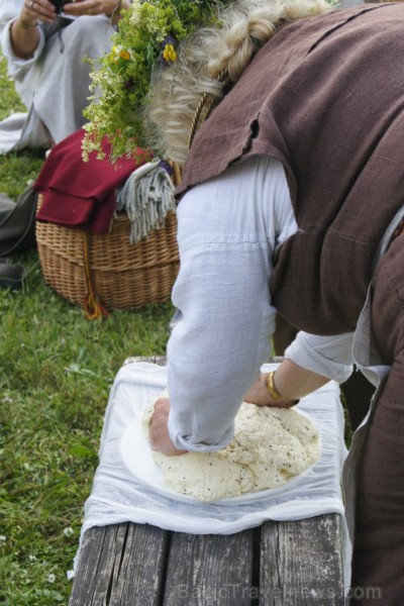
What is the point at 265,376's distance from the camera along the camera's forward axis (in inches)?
80.9

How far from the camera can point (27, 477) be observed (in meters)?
2.52

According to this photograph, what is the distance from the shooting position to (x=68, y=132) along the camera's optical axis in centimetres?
382

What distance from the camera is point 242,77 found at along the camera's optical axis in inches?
52.0

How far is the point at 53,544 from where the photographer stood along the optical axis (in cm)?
230

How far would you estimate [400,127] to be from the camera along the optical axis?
3.78ft

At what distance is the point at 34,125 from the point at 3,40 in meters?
0.52

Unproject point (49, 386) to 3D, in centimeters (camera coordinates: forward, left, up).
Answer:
(289, 55, -30)

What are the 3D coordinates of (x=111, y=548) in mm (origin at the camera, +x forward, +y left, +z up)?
(1724, 196, -534)

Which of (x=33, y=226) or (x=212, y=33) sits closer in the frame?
(x=212, y=33)

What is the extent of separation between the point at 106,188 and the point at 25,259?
797mm

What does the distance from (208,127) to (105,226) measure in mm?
1800

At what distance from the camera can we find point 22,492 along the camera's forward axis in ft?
8.08

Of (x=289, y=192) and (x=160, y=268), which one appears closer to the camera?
(x=289, y=192)

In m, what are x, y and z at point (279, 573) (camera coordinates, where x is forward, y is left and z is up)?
(1.66, -0.16, -0.57)

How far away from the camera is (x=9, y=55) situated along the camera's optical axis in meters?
3.85

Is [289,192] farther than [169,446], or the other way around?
[169,446]

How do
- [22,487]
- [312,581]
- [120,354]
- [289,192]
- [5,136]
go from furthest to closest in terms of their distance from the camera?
[5,136]
[120,354]
[22,487]
[312,581]
[289,192]

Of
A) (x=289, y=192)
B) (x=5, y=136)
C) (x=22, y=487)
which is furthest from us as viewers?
(x=5, y=136)

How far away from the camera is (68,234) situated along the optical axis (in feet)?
10.5

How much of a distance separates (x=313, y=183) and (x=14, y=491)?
1642 mm

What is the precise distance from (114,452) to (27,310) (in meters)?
1.44

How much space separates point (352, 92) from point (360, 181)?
145 mm
